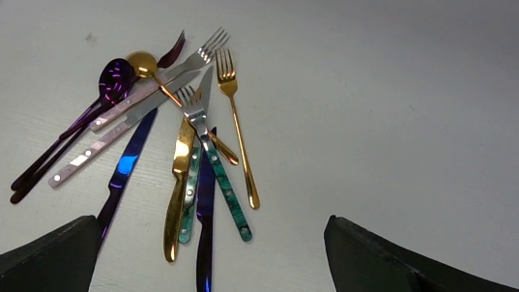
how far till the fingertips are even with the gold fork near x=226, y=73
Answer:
About 340 millimetres.
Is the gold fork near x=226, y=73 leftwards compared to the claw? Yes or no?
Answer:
No.
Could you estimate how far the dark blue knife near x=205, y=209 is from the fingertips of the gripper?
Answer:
About 285 millimetres.
